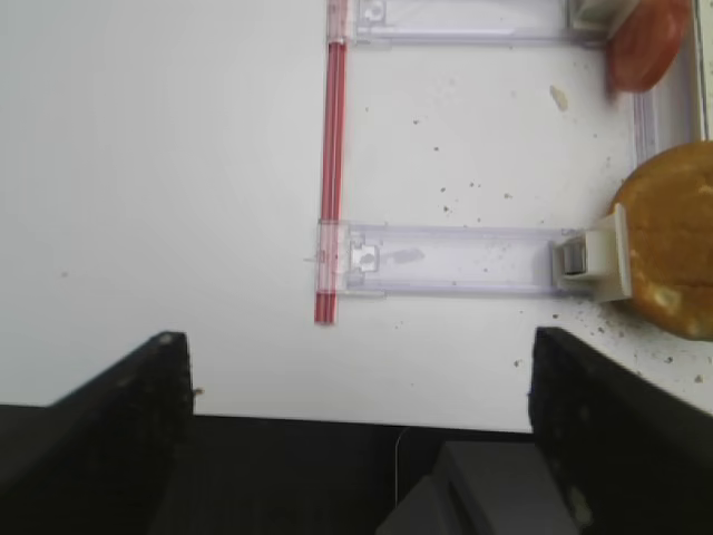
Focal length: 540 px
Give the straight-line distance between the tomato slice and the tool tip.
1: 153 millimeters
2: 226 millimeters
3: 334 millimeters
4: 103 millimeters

2: 226 millimeters

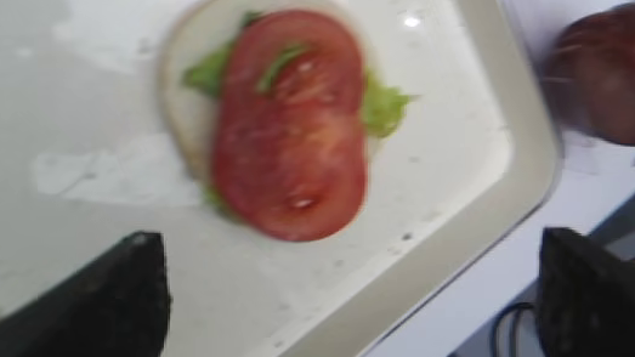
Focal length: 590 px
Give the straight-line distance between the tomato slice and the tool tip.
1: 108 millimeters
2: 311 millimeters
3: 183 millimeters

1: 108 millimeters

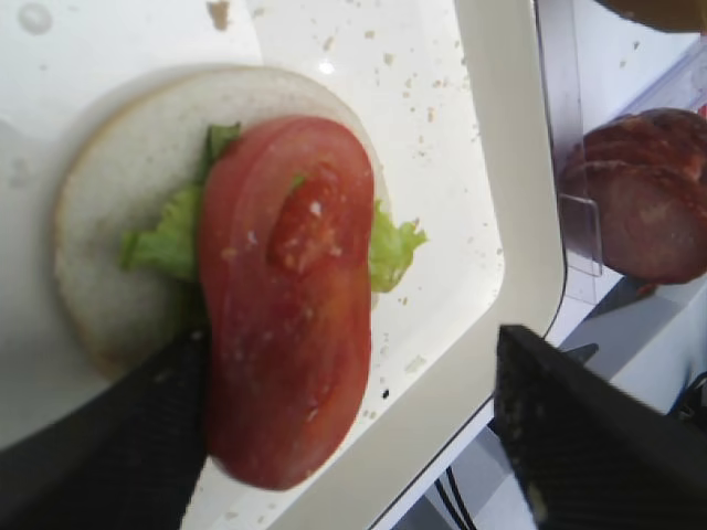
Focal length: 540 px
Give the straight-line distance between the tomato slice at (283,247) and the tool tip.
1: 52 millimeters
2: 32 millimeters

2: 32 millimeters

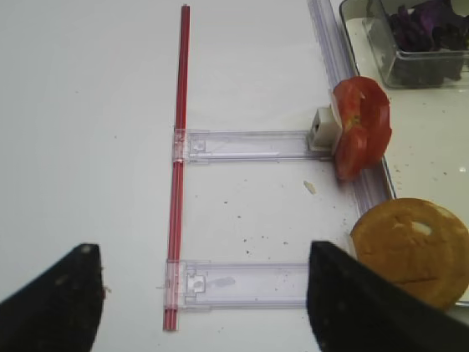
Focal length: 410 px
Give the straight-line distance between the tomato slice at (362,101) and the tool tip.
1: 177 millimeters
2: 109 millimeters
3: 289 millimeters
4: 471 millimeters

3: 289 millimeters

